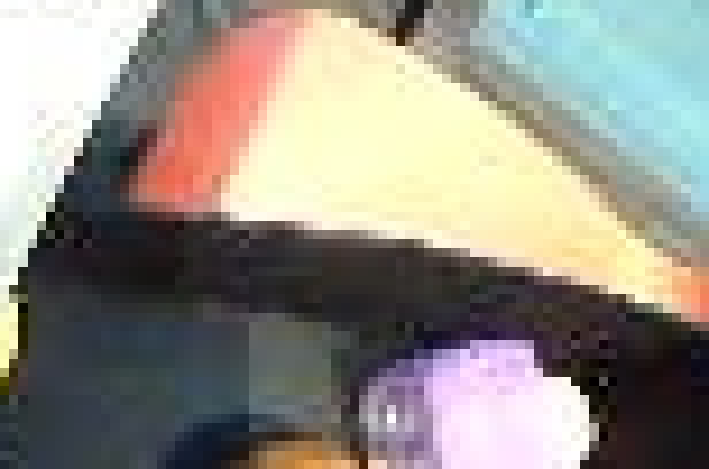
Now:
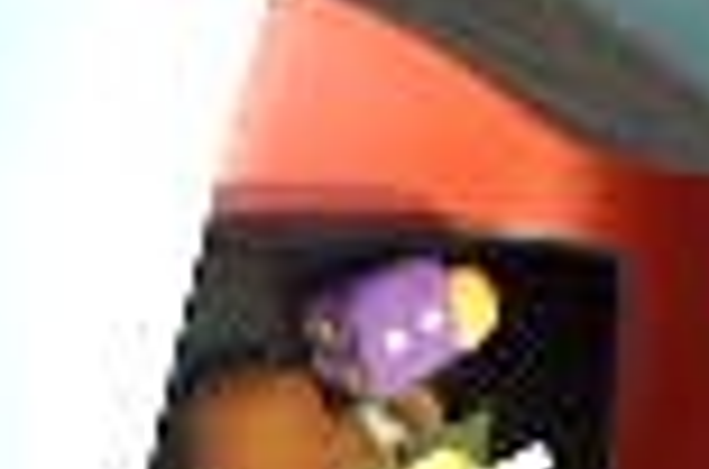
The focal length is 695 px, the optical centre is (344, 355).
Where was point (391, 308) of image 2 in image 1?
[474, 385]
